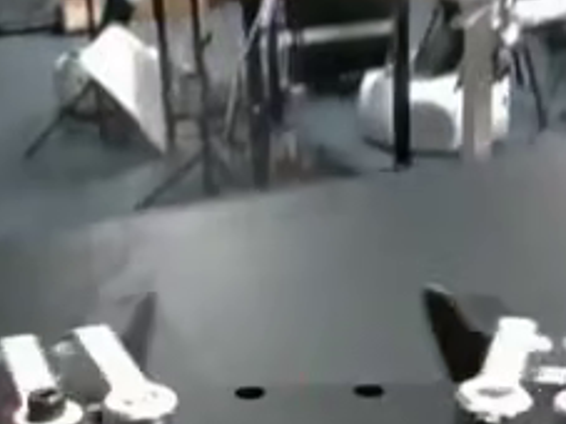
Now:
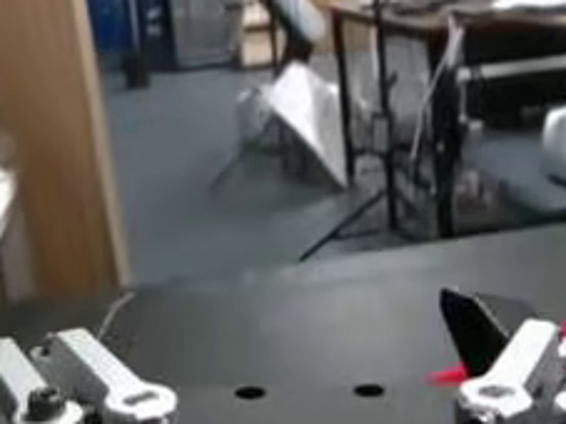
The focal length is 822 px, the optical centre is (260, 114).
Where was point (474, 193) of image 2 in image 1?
[293, 157]
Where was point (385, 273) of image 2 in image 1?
[137, 237]
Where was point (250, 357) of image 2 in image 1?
out of view
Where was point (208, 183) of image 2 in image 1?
[20, 152]
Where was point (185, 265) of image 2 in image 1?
out of view
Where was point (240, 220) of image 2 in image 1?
[53, 190]
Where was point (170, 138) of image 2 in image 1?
out of view
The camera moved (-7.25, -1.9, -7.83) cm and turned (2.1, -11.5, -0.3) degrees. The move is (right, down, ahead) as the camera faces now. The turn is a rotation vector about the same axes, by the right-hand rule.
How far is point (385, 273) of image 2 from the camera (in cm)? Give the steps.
In image 1: (137, 237)
Lens distortion: small
Without the rotation = (137, 237) rotated by (-2.1, 11.5, 0.3) degrees = (302, 267)
Parallax in x = 302 - 385 = -83 px
Pixels from centre = 302 - 260 = 42 px
Depth = (focal length * move right - pixels from centre * move ahead) / parallax = (822 * (-7.25) - 42 * (-7.83)) / (-83) = (-5959.5 - (-328.86)) / (-83) = -5630.64 / (-83) = 67.8 cm
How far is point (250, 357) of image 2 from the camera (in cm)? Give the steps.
In image 1: out of view, so can't triangulate
Depth by eye ~ 56.0 cm
